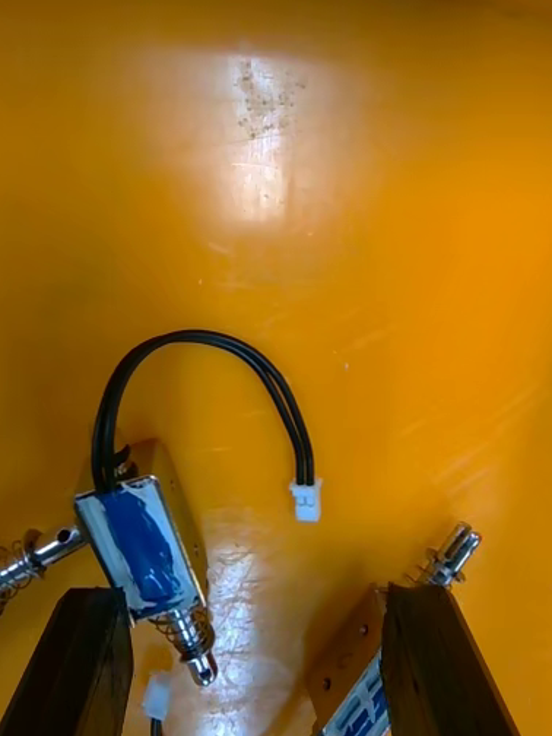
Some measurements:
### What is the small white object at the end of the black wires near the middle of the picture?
A white plastic plug connector

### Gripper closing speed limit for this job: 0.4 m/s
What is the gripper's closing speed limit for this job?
0.4 m/s

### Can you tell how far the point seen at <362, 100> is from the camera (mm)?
approx. 100 millimeters

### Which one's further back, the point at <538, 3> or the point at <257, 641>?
the point at <257, 641>

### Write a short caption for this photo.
Small solenoids on an orange surface

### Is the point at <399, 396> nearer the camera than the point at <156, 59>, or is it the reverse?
the point at <156, 59>

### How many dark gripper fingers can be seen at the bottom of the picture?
There are two dark gripper fingers.

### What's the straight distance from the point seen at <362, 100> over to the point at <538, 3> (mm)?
approx. 34 millimeters

